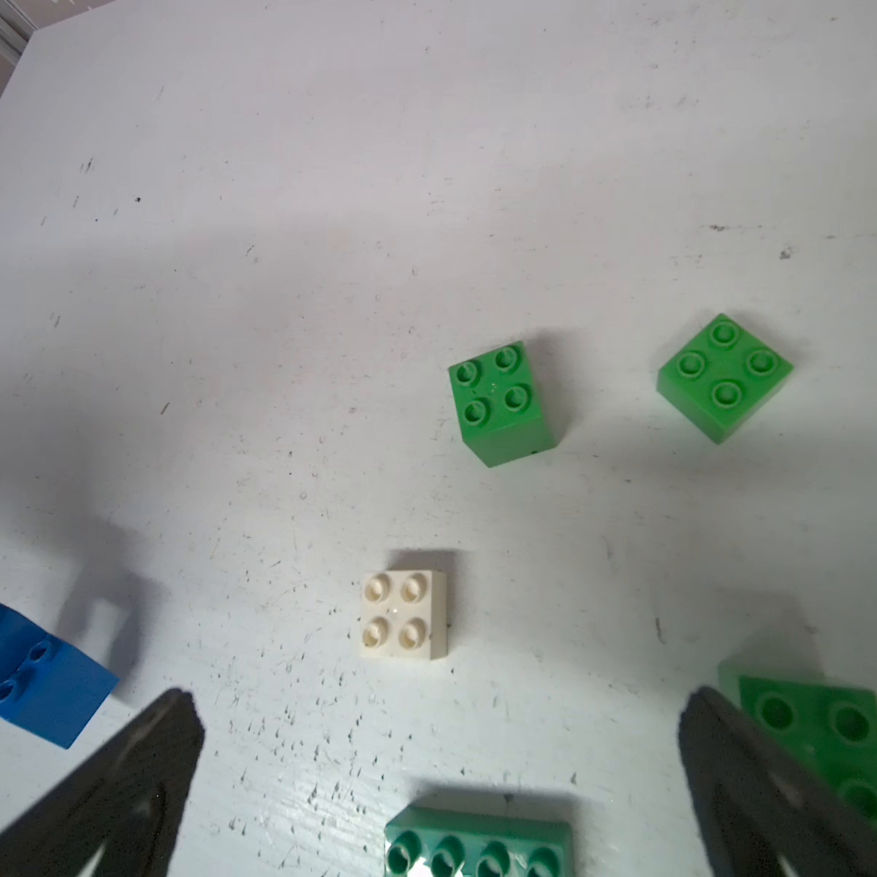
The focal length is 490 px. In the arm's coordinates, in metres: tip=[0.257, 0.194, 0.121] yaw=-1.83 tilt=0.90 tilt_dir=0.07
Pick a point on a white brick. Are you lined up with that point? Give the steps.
White brick: at (404, 615)
Going straight down, the gripper lands at: (549, 678)
Error right in the picture ≈ -0.052 m
Error up in the picture ≈ 0.021 m
Picture right, in the arm's axes = (cos(yaw), sin(yaw)) = (cos(-1.83), sin(-1.83)) = (-0.256, -0.967)
Picture up, in the arm's axes = (-sin(yaw), cos(yaw)) = (0.967, -0.256)
Move = error right · picture right + error up · picture up = -0.052 · (-0.256, -0.967) + 0.021 · (0.967, -0.256) = (0.034, 0.045) m
New position = tip + move = (0.257, 0.194) + (0.034, 0.045) = (0.291, 0.239) m
Length of the move = √(0.034² + 0.045²) = 0.056 m
Lined up (within 0.02 m)? 0.056 ≥ 0.02, so no
